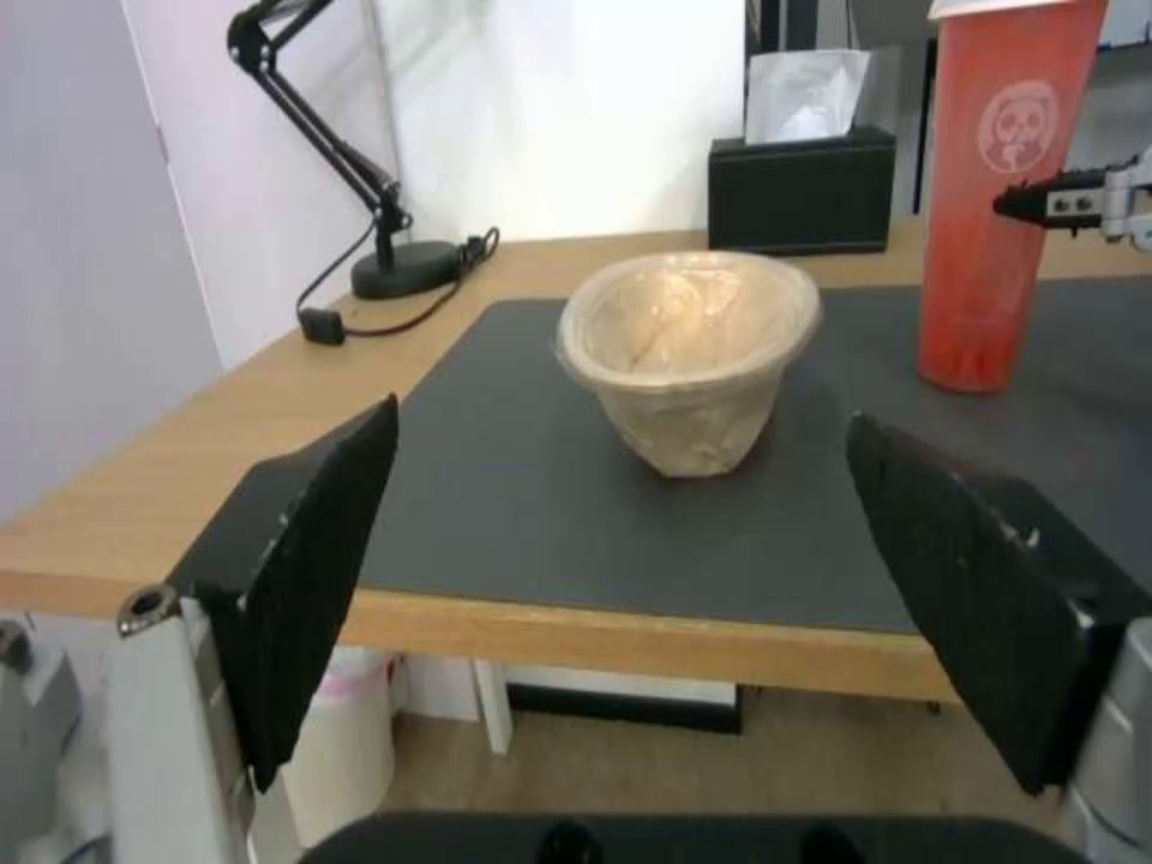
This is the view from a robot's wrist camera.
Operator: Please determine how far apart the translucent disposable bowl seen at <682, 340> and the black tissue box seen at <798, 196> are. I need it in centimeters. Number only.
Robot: 33.4
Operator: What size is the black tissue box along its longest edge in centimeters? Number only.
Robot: 19.6
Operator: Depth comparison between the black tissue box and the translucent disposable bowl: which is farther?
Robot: black tissue box
